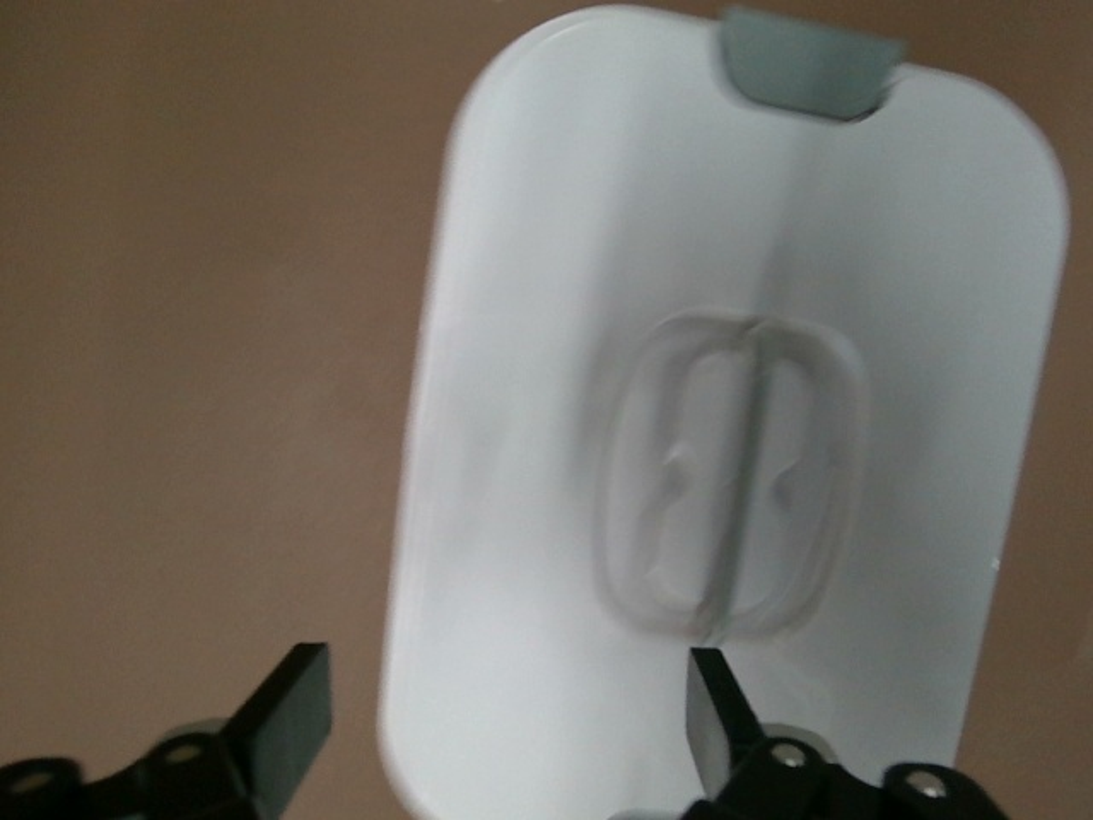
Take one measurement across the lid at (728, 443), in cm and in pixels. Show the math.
True span ≈ 21.7 cm
Endpoints: (411, 395), (1014, 487)
Span in pixels = √((1014 - 411)² + (487 - 395)²) = 610 px
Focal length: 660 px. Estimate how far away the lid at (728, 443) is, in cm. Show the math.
Distance from the camera = focal length · true span / span in pixels = 660 · 21.7 / 610 = 23.5 cm
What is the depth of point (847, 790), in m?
0.103
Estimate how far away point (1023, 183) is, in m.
0.224
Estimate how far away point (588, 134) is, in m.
0.213
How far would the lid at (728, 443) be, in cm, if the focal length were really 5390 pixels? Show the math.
Distance from the camera = focal length · true span / span in pixels = 5390 · 21.7 / 610 = 191.7 cm
